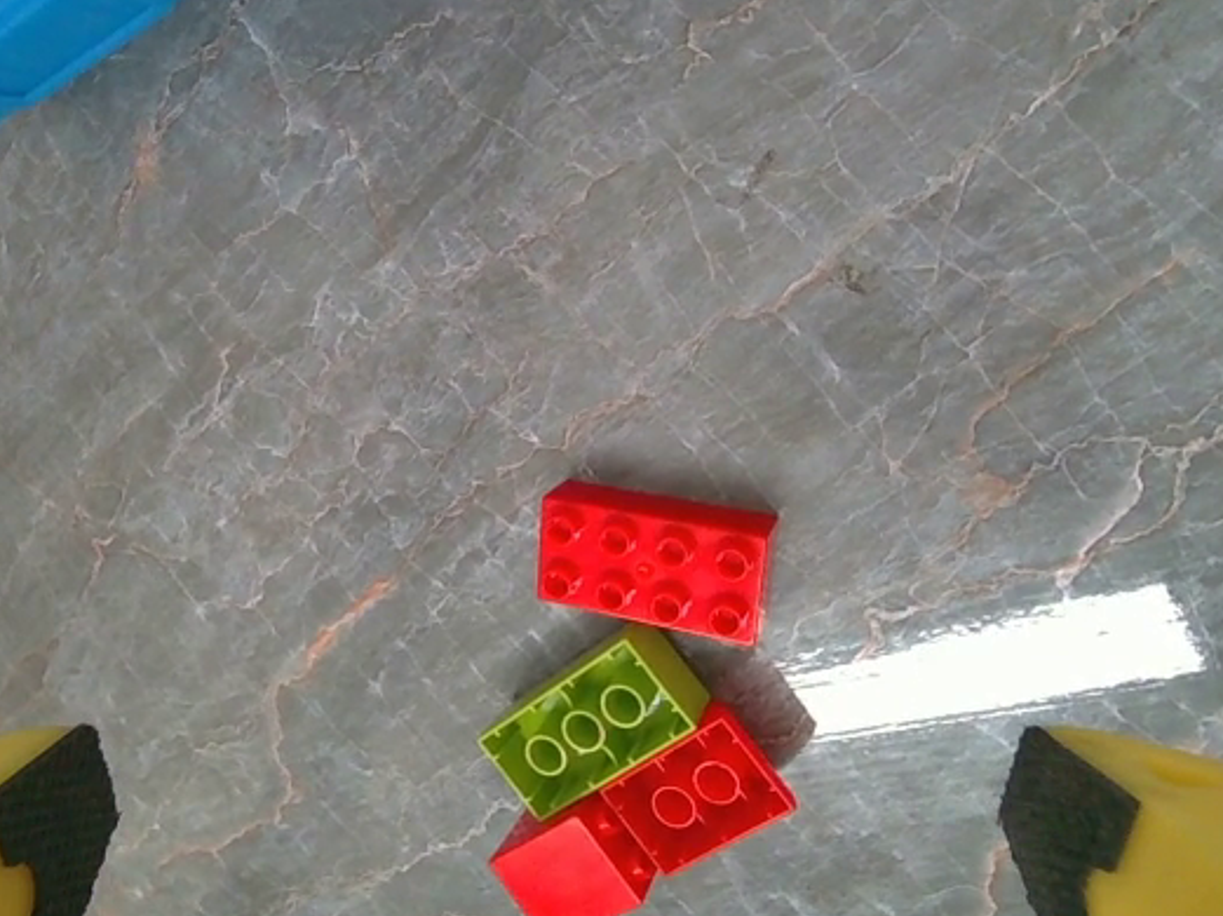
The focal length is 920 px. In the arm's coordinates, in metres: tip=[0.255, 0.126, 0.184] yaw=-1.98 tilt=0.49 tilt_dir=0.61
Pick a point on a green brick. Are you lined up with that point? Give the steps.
Green brick: at (627, 698)
Where the gripper would land: (818, 434)
Error right in the picture ≈ -0.047 m
Error up in the picture ≈ -0.079 m
Picture right, in the arm's axes = (cos(yaw), sin(yaw)) = (cos(-1.98), sin(-1.98)) = (-0.398, -0.917)
Picture up, in the arm's axes = (-sin(yaw), cos(yaw)) = (0.917, -0.398)
Move = error right · picture right + error up · picture up = -0.047 · (-0.398, -0.917) + (-0.079) · (0.917, -0.398) = (-0.054, 0.075) m
Goal = tip + move = (0.255, 0.126) + (-0.054, 0.075) = (0.201, 0.201) m
Length of the move = √((-0.054)² + 0.075²) = 0.092 m
Lined up (within 0.02 m)? 0.092 ≥ 0.02, so no
